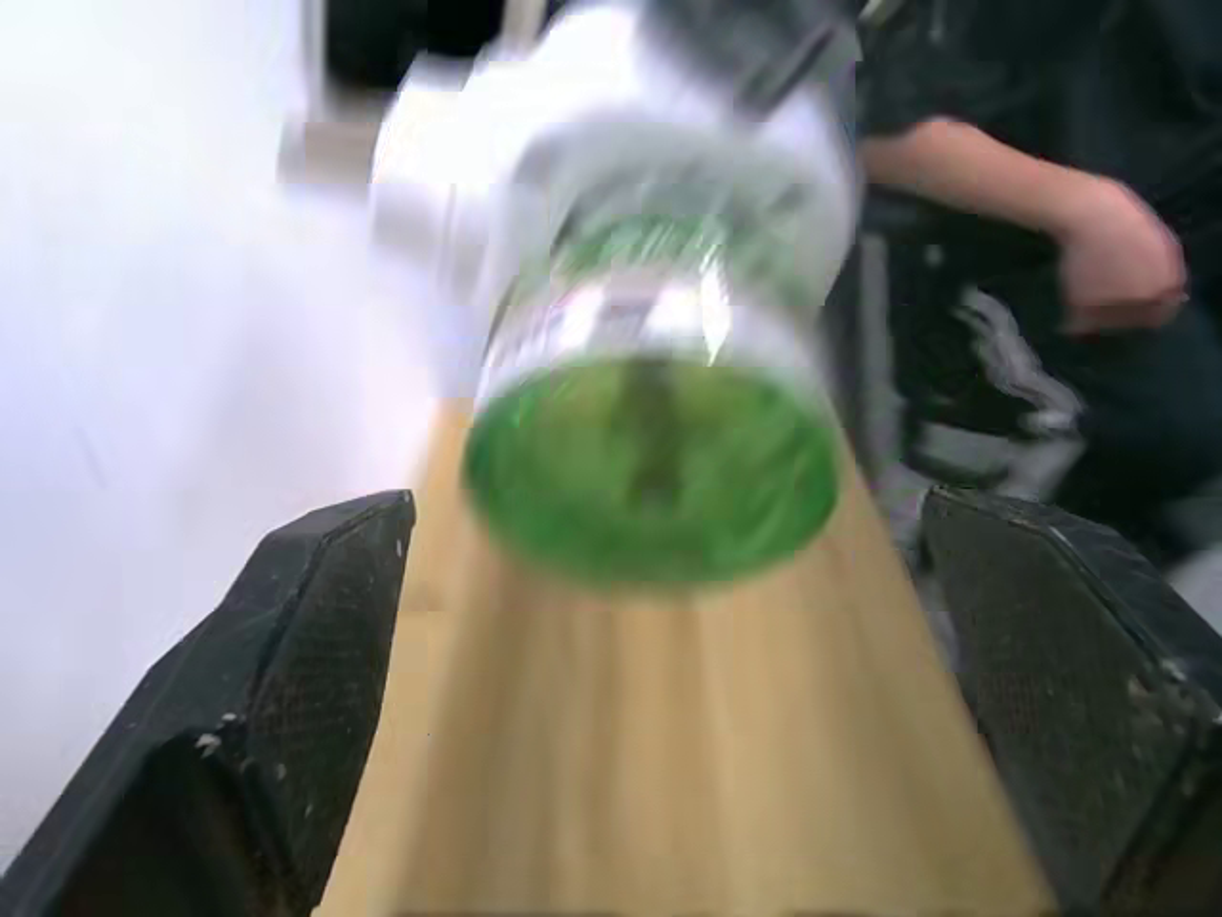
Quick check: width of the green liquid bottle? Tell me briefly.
Close to 45mm.
